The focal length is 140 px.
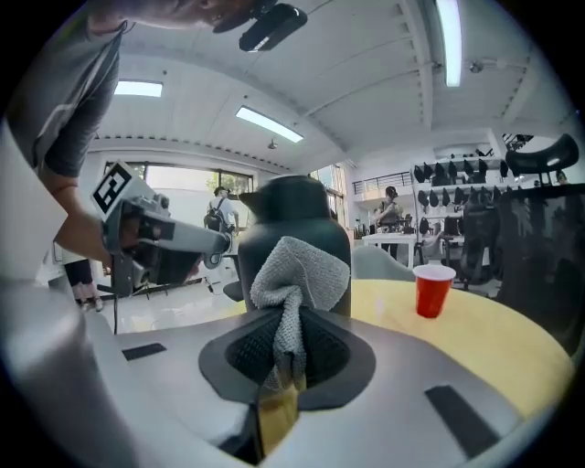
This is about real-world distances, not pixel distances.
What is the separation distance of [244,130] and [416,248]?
3.326 m

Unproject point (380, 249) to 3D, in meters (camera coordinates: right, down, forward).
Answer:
(0.504, 0.068, 0.708)

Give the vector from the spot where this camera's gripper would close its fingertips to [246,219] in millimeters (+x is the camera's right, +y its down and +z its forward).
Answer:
(-1232, -519, 3481)

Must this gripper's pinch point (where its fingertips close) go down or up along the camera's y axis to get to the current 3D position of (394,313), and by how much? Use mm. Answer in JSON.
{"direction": "down", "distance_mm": 85}

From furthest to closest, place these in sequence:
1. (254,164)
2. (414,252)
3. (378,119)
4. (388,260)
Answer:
(254,164), (378,119), (414,252), (388,260)

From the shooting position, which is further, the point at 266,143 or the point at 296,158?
the point at 296,158

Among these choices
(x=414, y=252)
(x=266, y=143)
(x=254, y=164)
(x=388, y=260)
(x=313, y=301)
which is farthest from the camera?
(x=254, y=164)

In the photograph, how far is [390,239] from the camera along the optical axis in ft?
4.321

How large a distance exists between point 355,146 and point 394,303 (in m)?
3.691

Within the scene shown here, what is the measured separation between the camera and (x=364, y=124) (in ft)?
6.869

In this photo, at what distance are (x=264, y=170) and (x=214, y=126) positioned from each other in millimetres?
1838

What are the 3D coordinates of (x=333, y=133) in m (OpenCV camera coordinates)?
(0.862, -2.185, 2.454)

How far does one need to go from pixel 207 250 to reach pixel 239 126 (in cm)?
294.2

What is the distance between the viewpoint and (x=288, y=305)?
0.093 metres

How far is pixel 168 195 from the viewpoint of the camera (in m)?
2.329

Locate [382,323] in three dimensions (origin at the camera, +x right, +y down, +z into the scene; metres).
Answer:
(0.149, 0.142, 0.182)

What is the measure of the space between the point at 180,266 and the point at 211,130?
9.975 ft

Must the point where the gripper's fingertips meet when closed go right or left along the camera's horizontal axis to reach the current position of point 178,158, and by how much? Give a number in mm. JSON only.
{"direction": "left", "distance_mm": 2312}

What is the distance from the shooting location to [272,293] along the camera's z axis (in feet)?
0.319

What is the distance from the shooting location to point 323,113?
6.225 feet

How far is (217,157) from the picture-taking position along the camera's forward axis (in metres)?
2.589

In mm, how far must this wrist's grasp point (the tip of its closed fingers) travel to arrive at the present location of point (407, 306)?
264

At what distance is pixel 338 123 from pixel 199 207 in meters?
3.463

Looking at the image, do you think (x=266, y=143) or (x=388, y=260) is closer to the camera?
(x=388, y=260)

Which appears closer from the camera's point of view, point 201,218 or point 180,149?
point 180,149

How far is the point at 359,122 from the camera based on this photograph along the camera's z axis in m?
2.060

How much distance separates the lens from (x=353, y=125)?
2.158 m
